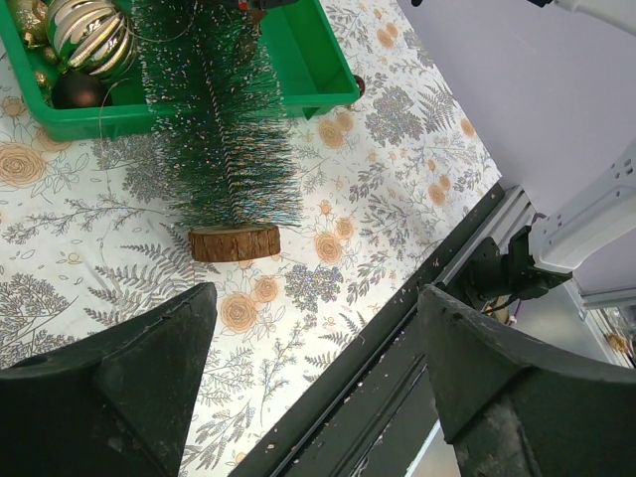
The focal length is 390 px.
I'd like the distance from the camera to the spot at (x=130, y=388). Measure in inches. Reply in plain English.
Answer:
The z-distance from the camera to the spot at (x=130, y=388) is 3.3 in.
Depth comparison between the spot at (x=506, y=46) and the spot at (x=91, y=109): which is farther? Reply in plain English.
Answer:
Of the spot at (x=506, y=46) and the spot at (x=91, y=109), the one sitting further away is the spot at (x=506, y=46).
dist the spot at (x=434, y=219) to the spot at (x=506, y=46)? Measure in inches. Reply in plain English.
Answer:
Going straight from the spot at (x=434, y=219) to the spot at (x=506, y=46) covers 14.6 in.
